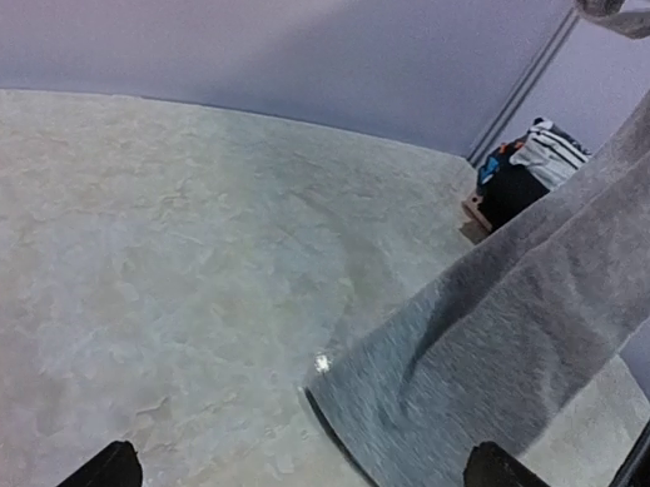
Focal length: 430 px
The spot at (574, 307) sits 9.9 inches from the camera.
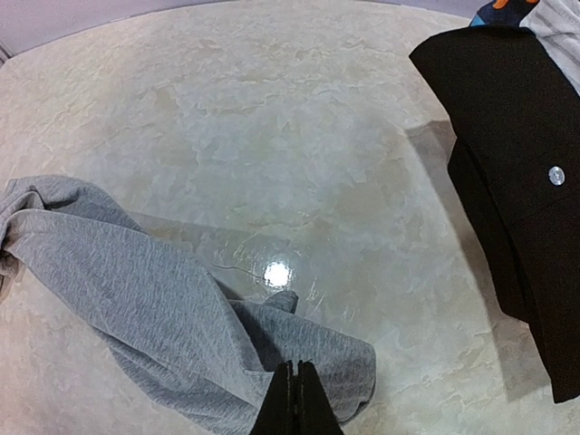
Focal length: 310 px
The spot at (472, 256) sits 9.6 inches from the camera.
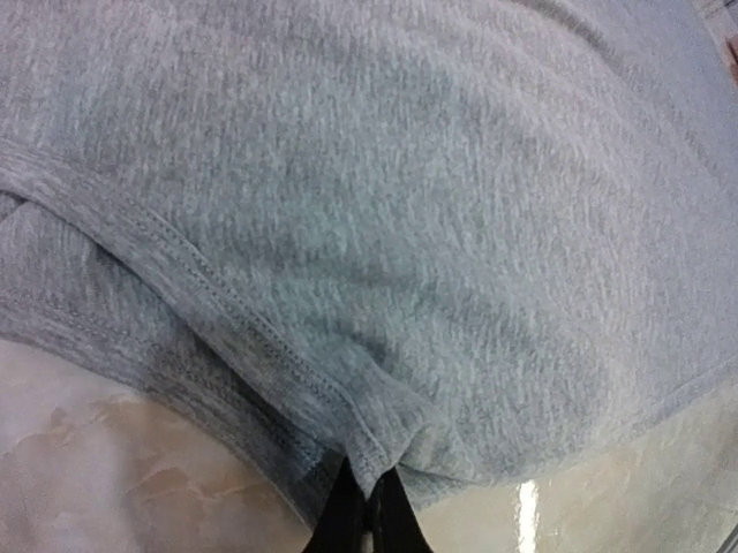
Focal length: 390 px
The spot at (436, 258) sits 4.6 inches from the camera.
